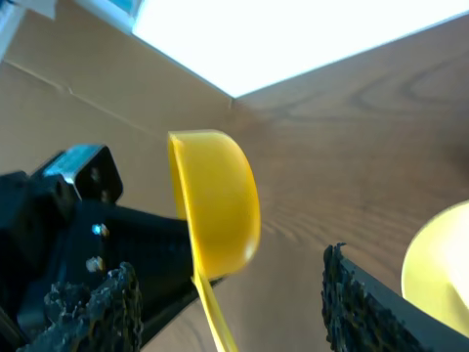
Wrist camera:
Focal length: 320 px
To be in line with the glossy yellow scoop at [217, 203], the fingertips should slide 0.1 centimetres left.
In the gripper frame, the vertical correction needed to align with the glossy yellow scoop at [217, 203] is 0.8 centimetres up.
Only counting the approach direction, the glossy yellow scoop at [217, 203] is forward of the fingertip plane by 3.8 centimetres.
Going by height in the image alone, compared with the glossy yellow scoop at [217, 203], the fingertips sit lower.
